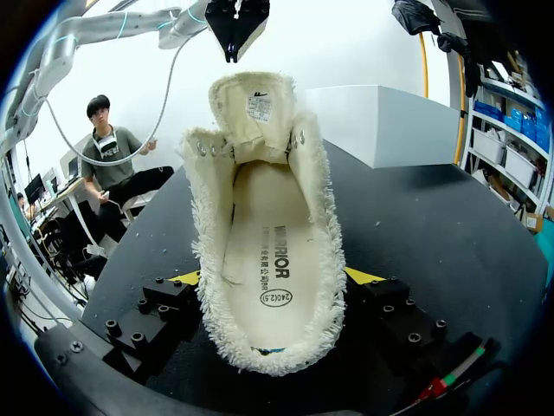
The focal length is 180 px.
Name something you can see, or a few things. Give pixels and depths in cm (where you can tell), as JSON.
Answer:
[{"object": "insole", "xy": [269, 251], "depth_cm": 11.5}, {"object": "tongue", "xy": [255, 104]}]

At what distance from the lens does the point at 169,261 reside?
0.145 meters

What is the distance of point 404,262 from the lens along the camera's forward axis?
0.120 metres

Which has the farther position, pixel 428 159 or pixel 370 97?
pixel 428 159

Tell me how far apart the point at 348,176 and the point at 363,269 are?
6.59 inches

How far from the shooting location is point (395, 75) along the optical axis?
1111 millimetres

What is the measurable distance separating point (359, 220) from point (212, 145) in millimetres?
152

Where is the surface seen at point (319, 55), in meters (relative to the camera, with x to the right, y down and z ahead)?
(0.339, -1.218, 1.074)

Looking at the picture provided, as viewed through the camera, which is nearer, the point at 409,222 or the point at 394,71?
the point at 409,222

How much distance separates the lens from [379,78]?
3.767ft

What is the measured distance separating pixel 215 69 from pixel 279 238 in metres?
1.545

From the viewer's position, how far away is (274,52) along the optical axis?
105.7 centimetres

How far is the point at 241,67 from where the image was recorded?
110.7 centimetres

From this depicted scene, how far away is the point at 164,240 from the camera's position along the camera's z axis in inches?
6.70

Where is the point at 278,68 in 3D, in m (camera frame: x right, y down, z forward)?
(0.003, -1.071, 1.139)

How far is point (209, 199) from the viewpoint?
0.099 m

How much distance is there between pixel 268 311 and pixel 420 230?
0.168 meters

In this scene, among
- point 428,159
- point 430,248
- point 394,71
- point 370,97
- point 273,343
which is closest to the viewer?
point 273,343
